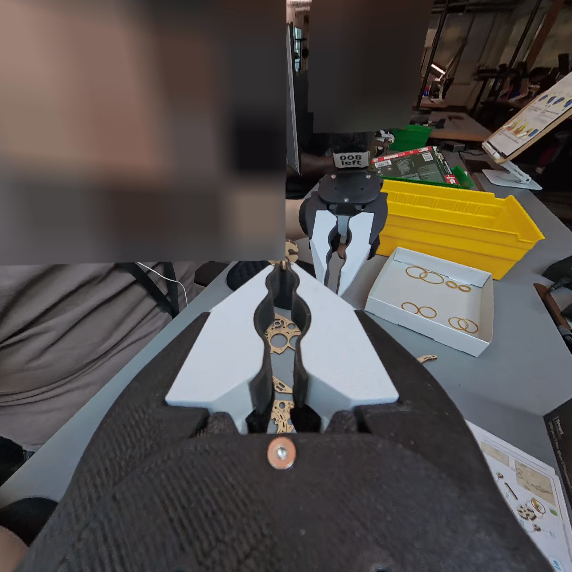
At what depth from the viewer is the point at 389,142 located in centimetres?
109.6

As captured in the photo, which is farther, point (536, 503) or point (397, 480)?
point (536, 503)

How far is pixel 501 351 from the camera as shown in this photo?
0.350 meters

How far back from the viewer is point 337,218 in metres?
0.272

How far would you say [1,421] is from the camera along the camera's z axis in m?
0.320

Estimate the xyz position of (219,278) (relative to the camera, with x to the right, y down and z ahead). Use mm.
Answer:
(-133, -15, 478)

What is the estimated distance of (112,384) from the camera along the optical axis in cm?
31.2

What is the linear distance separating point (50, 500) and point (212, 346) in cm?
29.8

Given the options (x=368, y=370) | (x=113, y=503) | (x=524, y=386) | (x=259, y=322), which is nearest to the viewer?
(x=113, y=503)

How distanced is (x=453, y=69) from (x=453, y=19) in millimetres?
717

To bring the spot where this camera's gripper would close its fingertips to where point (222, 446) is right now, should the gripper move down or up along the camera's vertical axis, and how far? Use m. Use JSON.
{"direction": "down", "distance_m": 0.047}

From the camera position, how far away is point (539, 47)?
13.239 feet

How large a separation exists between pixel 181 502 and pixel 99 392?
13.92 inches

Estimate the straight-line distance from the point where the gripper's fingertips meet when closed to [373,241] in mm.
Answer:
139

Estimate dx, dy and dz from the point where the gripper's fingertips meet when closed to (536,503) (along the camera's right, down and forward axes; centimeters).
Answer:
(22.9, 21.1, 6.4)

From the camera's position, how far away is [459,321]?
1.289 ft

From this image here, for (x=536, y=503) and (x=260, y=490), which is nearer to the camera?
(x=260, y=490)

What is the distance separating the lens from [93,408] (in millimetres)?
289

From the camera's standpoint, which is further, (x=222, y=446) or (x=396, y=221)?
(x=396, y=221)

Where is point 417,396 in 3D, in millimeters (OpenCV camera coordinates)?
(36, 30, 65)

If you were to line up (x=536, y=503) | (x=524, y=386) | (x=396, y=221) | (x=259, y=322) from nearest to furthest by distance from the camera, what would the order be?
1. (x=259, y=322)
2. (x=536, y=503)
3. (x=524, y=386)
4. (x=396, y=221)

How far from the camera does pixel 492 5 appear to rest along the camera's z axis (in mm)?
4114

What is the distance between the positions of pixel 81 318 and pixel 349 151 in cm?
37.0

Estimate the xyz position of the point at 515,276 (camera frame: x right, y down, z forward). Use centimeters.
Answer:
(46.4, -2.0, 48.5)

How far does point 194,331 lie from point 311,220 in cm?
22.2

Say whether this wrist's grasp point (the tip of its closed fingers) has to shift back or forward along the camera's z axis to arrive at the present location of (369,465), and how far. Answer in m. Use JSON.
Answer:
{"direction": "back", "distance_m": 0.105}

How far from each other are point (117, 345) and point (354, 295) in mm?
386
